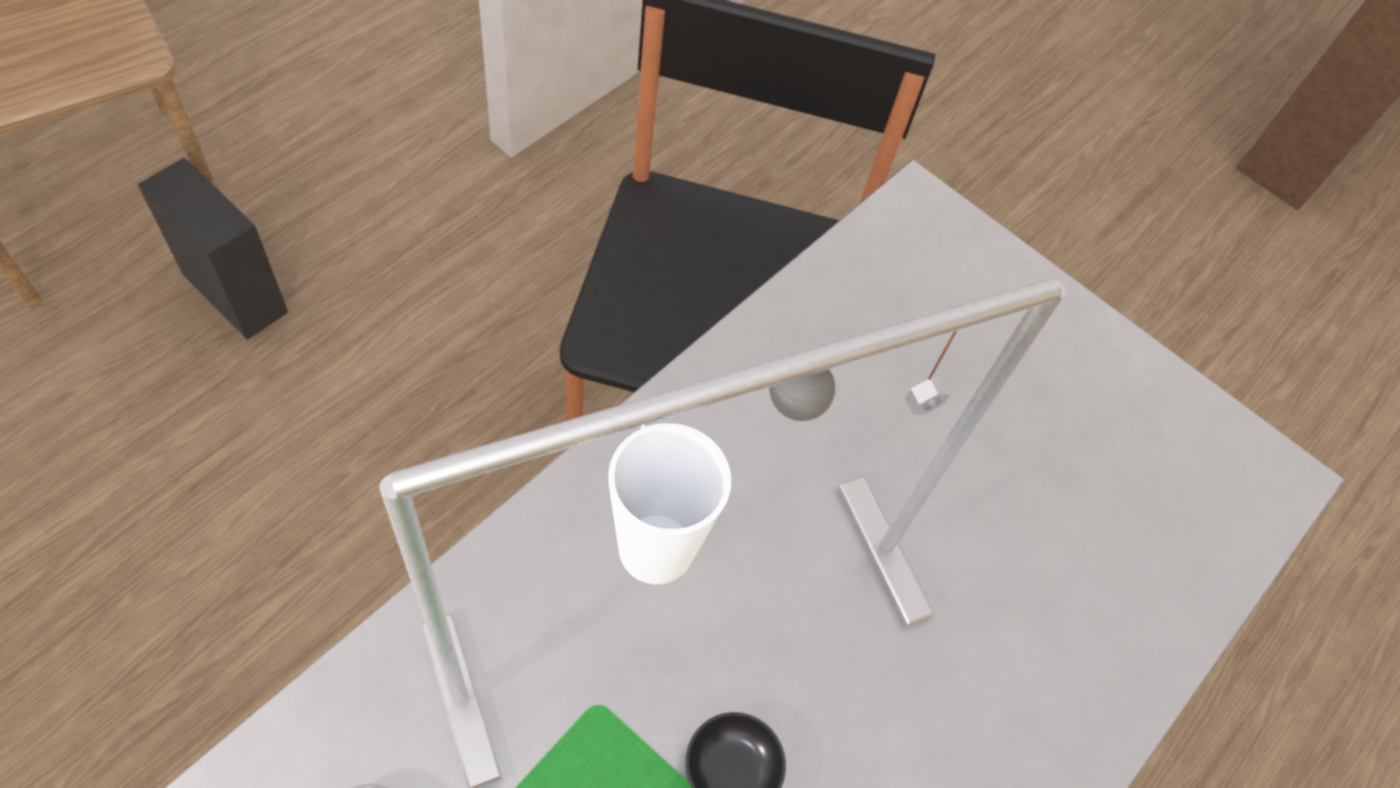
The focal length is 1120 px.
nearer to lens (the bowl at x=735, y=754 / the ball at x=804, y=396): the ball
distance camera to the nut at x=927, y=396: 78.9 cm
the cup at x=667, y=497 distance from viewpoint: 75.3 cm
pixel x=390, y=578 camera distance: 198.3 cm
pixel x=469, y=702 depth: 101.5 cm
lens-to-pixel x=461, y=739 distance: 99.9 cm
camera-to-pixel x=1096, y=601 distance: 114.2 cm
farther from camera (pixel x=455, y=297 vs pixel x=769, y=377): pixel x=455, y=297
